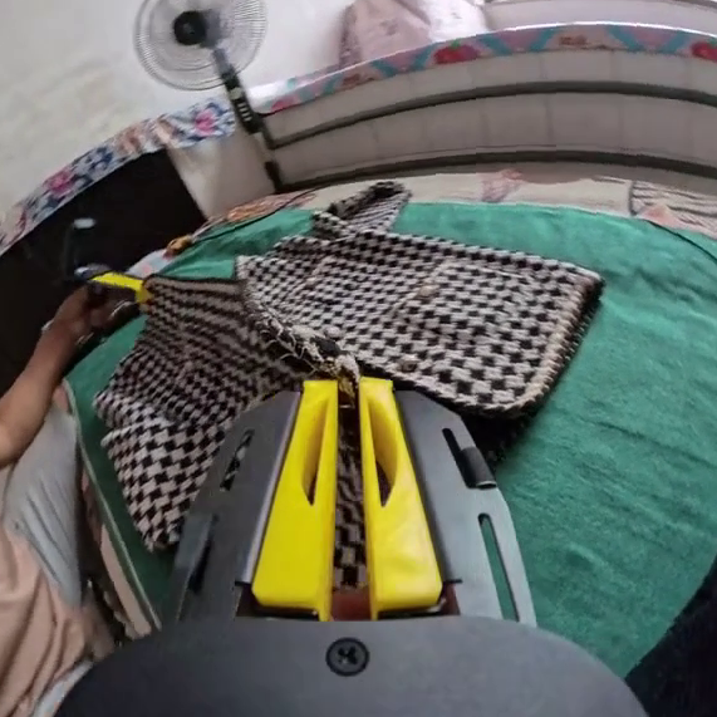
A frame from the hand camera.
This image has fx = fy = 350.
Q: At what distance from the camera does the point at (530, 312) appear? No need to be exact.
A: 0.43 meters
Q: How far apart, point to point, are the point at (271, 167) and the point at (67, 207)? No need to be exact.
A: 1.00 meters
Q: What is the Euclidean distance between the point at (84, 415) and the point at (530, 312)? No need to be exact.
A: 0.95 meters
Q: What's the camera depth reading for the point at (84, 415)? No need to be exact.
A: 0.71 meters
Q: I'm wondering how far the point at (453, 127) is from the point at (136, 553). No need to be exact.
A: 1.74 meters
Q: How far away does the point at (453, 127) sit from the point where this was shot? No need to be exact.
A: 1.34 meters
